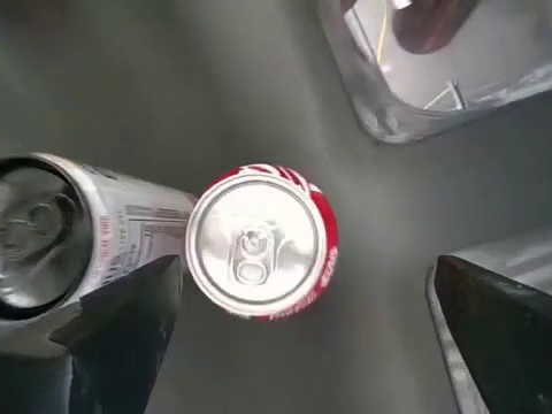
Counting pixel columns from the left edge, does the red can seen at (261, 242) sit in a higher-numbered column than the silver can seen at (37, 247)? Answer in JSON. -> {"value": "yes"}
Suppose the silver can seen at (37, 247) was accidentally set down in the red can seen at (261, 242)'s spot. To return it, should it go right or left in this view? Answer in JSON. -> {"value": "left"}
